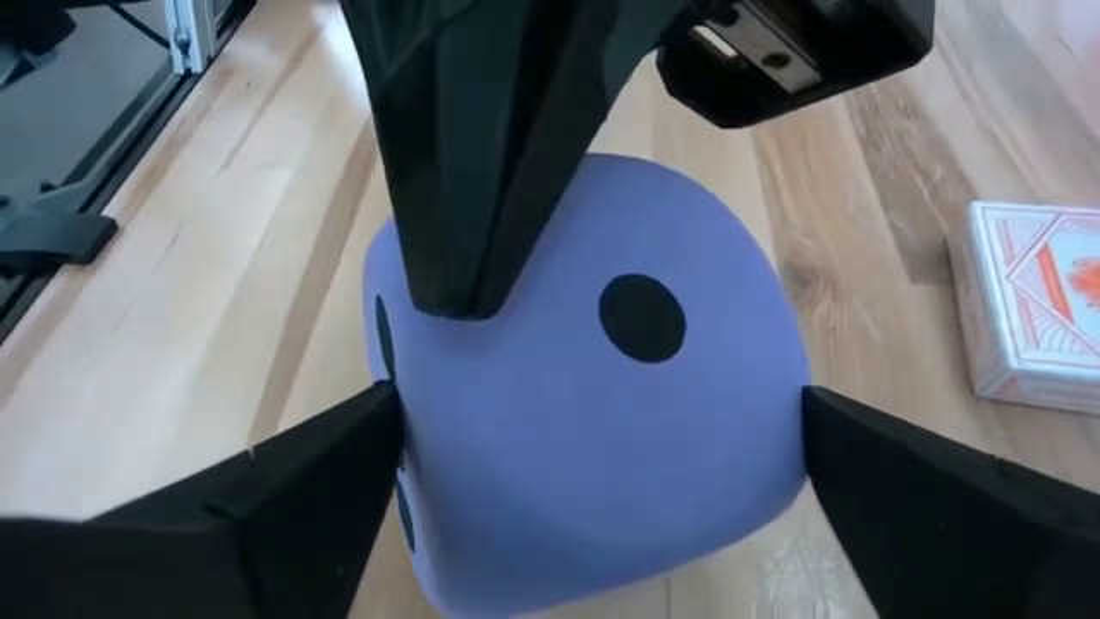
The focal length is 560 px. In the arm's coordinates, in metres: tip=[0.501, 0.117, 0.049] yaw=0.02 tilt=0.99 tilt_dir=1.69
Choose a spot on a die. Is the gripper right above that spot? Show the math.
Die: at (600, 396)
Spot straight below the gripper: (604, 406)
Offset right in the image: about 0.001 m
Offset up in the image: about -0.005 m
Image right, in the arm's axes = (cos(yaw), sin(yaw)) = (cos(0.02), sin(0.02)) = (1.000, 0.020)
Image up, in the arm's axes = (-sin(yaw), cos(yaw)) = (-0.020, 1.000)
Move = offset right * image right + offset up * image up = 0.001 * (1.000, 0.020) + (-0.005) * (-0.020, 1.000) = (0.001, -0.005) m
New position = tip + move = (0.501, 0.117) + (0.001, -0.005) = (0.502, 0.112) m
Length of the move = sqrt(0.001^2 + (-0.005)^2) = 0.005 m
Lined up (within 0.02 m)? 0.005 < 0.02, so yes
